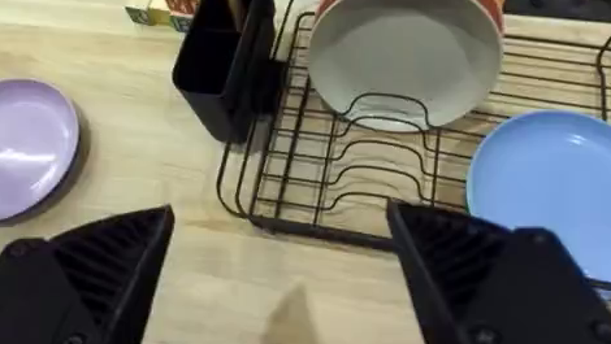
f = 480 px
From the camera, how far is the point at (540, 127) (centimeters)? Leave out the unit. 47
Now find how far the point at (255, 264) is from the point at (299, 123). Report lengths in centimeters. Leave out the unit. 16
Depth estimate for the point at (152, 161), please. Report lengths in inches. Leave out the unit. 20
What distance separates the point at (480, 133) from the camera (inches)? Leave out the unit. 21
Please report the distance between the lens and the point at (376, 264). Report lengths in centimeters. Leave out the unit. 47
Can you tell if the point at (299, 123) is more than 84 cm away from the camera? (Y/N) N
